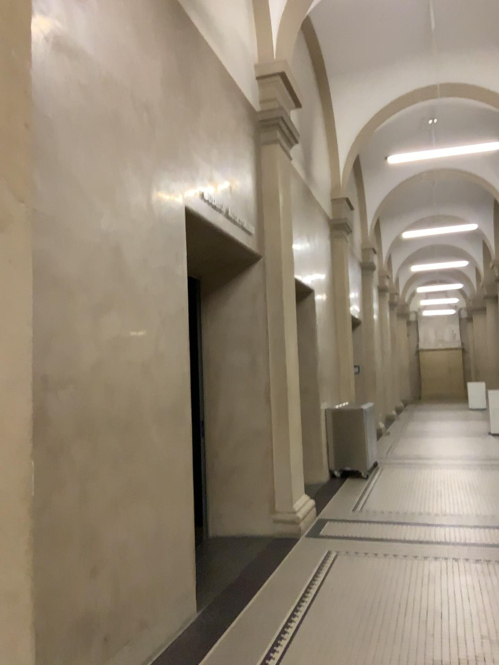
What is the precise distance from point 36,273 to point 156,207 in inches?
50.0

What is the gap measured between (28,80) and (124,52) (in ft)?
4.81

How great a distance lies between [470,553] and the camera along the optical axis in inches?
179

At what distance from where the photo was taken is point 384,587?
3.91 meters

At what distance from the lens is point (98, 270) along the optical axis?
9.32 ft

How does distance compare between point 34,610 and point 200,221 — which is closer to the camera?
point 34,610

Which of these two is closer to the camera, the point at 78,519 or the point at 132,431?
the point at 78,519

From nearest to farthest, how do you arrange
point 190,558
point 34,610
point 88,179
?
1. point 34,610
2. point 88,179
3. point 190,558

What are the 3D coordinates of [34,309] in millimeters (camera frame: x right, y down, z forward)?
(-915, -91, 2359)

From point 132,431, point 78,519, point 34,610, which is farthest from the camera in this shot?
point 132,431

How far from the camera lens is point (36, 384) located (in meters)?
2.36

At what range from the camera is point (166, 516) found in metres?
3.37

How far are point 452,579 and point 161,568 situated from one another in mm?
2135

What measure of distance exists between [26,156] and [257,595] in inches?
128

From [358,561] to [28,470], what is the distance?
11.2 feet

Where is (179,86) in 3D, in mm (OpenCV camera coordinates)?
(-508, -1749, 3990)

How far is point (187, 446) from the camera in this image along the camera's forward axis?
12.3ft

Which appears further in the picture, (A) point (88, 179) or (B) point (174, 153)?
(B) point (174, 153)

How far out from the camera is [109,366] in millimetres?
2883

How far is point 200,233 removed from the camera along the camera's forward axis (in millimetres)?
4496

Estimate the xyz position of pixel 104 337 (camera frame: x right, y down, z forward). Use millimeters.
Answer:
(-748, 36, 2852)

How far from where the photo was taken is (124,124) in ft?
10.4

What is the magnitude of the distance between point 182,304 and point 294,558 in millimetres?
2355
